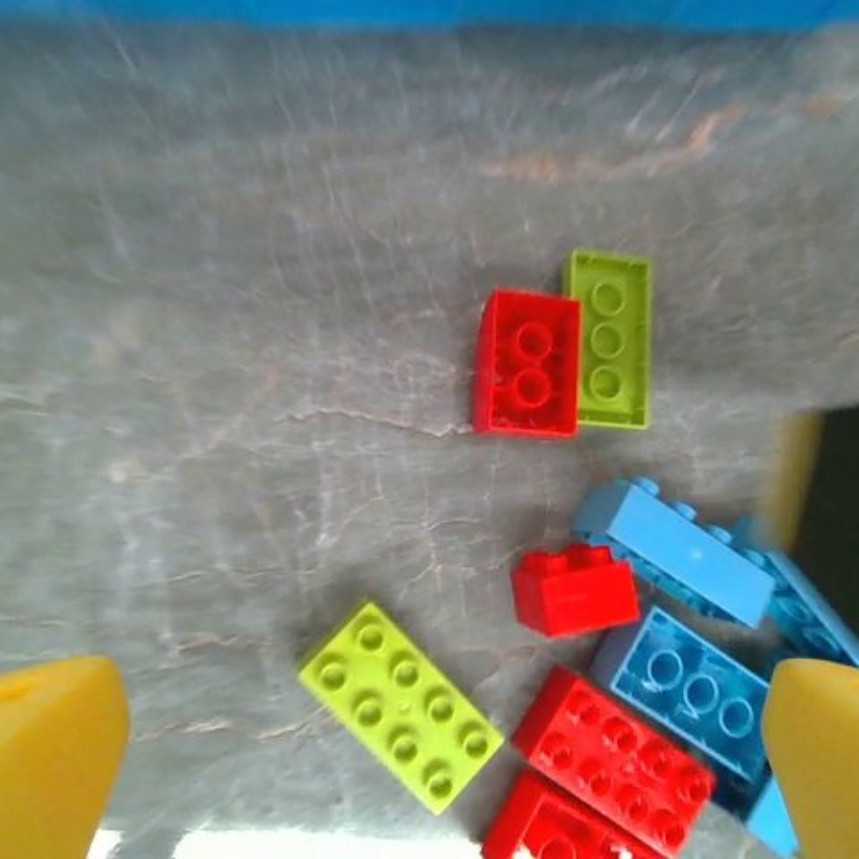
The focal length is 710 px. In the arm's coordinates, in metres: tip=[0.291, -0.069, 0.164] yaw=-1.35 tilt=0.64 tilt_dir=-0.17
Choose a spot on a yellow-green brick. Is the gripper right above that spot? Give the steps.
Yellow-green brick: pixel (369, 675)
Spot straight below the gripper: (329, 593)
Offset right in the picture ≈ 0.010 m
Offset up in the picture ≈ -0.024 m
Picture right, in the arm's axes = (cos(yaw), sin(yaw)) = (cos(-1.35), sin(-1.35)) = (0.219, -0.976)
Picture up, in the arm's axes = (-sin(yaw), cos(yaw)) = (0.976, 0.219)
Move = offset right × picture right + offset up × picture up = 0.010 × (0.219, -0.976) + (-0.024) × (0.976, 0.219) = (-0.021, -0.015) m
Goal = tip + move = (0.291, -0.069) + (-0.021, -0.015) = (0.270, -0.084) m
Distance to move = √((-0.021)² + (-0.015)²) = 0.026 m
Lined up (within 0.02 m)? 0.026 ≥ 0.02, so no
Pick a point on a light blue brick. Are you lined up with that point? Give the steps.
Light blue brick: pixel (680, 553)
Spot straight below the gripper: (329, 593)
Offset right in the picture ≈ 0.112 m
Offset up in the picture ≈ 0.012 m
Picture right, in the arm's axes = (cos(yaw), sin(yaw)) = (cos(-1.35), sin(-1.35)) = (0.219, -0.976)
Picture up, in the arm's axes = (-sin(yaw), cos(yaw)) = (0.976, 0.219)
Move = offset right × picture right + offset up × picture up = 0.112 × (0.219, -0.976) + 0.012 × (0.976, 0.219) = (0.036, -0.107) m
Goal = tip + move = (0.291, -0.069) + (0.036, -0.107) = (0.327, -0.176) m
Distance to move = √(0.036² + (-0.107)²) = 0.113 m
Lined up (within 0.02 m)? 0.113 ≥ 0.02, so no
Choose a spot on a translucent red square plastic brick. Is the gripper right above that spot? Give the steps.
Translucent red square plastic brick: pixel (577, 734)
Spot straight below the gripper: (329, 593)
Offset right in the picture ≈ 0.080 m
Offset up in the picture ≈ -0.048 m
Picture right, in the arm's axes = (cos(yaw), sin(yaw)) = (cos(-1.35), sin(-1.35)) = (0.219, -0.976)
Picture up, in the arm's axes = (-sin(yaw), cos(yaw)) = (0.976, 0.219)
Move = offset right × picture right + offset up × picture up = 0.080 × (0.219, -0.976) + (-0.048) × (0.976, 0.219) = (-0.029, -0.089) m
Goal = tip + move = (0.291, -0.069) + (-0.029, -0.089) = (0.262, -0.158) m
Distance to move = √((-0.029)² + (-0.089)²) = 0.094 m
Lined up (within 0.02 m)? 0.094 ≥ 0.02, so no
